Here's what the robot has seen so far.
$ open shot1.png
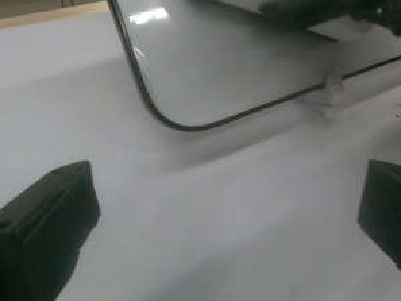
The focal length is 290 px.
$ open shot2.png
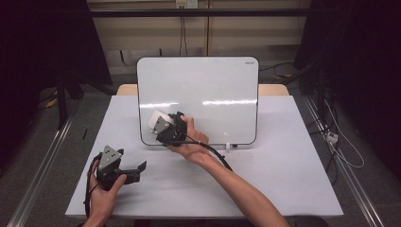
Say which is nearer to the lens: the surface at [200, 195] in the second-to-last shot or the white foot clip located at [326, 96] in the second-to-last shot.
surface at [200, 195] in the second-to-last shot
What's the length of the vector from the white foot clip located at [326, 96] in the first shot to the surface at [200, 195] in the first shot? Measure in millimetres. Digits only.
118
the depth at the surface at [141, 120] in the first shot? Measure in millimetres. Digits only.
224
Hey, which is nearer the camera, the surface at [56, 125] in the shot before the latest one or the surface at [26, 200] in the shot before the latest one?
surface at [26, 200] in the shot before the latest one
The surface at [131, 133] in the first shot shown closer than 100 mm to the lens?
no
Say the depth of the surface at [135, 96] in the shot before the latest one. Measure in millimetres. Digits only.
244
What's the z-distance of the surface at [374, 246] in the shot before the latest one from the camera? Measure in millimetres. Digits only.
157
